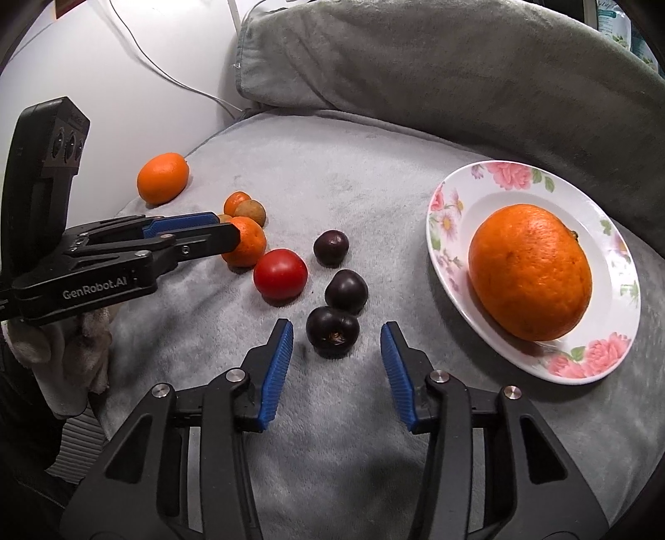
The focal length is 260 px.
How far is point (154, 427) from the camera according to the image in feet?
0.148

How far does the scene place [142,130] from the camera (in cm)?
28.1

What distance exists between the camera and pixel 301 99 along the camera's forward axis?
13.45 inches

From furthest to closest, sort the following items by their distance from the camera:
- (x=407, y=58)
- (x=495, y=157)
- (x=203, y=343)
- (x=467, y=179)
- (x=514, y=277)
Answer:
(x=495, y=157)
(x=407, y=58)
(x=467, y=179)
(x=203, y=343)
(x=514, y=277)

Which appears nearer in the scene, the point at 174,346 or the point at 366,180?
the point at 174,346

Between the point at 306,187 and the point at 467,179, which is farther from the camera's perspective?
the point at 306,187

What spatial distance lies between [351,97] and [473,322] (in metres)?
0.329

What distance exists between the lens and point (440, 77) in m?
0.198

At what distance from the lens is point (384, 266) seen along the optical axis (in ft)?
0.535

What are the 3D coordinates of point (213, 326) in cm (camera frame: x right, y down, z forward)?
(-7.9, 4.2, 15.1)

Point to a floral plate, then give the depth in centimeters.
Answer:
(453, 212), 15.5 centimeters

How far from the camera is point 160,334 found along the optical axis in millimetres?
150

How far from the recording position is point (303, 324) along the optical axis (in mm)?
145

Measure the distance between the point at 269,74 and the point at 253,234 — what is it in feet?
1.093

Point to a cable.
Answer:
(176, 82)

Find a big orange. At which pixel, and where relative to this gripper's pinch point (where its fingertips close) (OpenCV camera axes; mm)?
(530,272), offset (73, -33, -53)

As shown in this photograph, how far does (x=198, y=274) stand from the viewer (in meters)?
0.182

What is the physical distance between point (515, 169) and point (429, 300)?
0.140m

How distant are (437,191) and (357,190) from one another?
7.8cm

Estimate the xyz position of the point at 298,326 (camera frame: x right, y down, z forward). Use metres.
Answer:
(-0.020, 0.037, 0.144)
